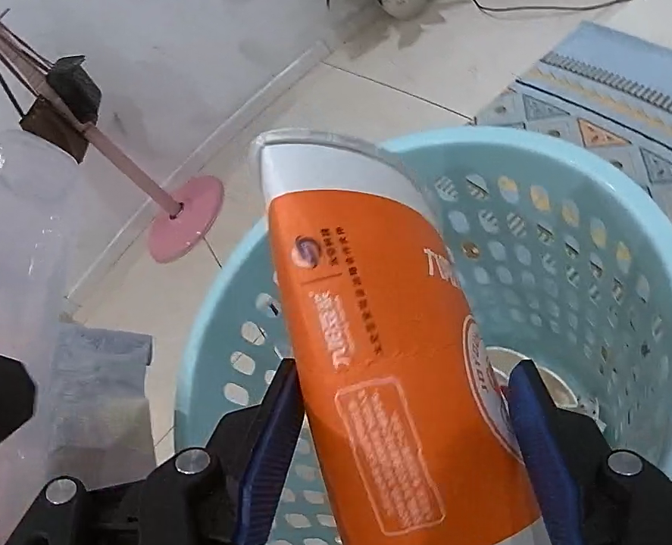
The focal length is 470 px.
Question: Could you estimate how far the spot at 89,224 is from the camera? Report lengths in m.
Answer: 1.636

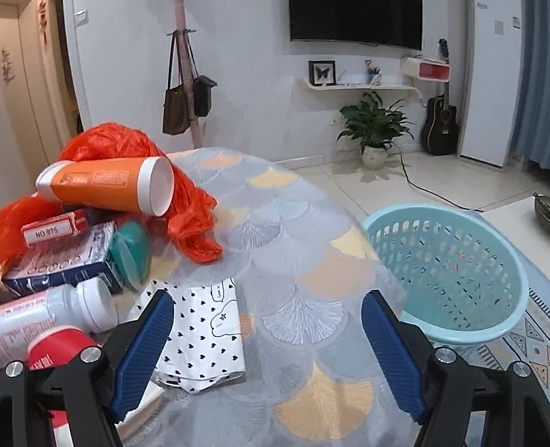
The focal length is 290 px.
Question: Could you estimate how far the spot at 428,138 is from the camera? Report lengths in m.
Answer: 2.136

